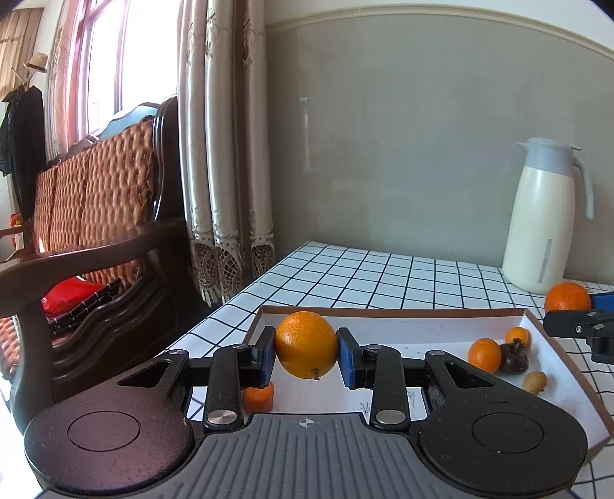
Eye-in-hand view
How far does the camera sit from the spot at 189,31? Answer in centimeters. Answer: 46.0 centimeters
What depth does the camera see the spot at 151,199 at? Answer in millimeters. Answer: 654 millimeters
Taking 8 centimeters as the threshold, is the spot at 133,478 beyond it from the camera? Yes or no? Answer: no
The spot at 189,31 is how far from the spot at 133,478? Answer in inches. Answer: 30.1 inches
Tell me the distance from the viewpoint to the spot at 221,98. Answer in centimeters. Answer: 51.0 centimeters
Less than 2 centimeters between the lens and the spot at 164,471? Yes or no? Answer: no
